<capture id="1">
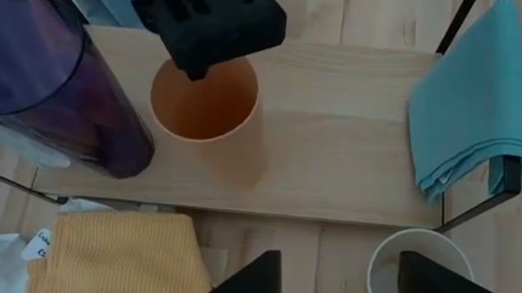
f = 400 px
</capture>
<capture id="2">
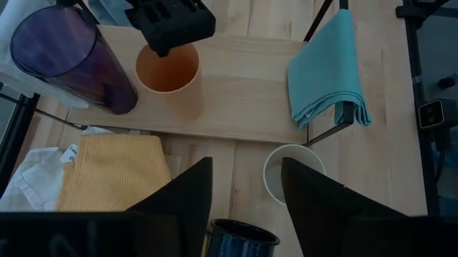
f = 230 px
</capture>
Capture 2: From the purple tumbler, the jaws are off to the right as seen in the photo.
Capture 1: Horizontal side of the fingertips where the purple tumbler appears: left
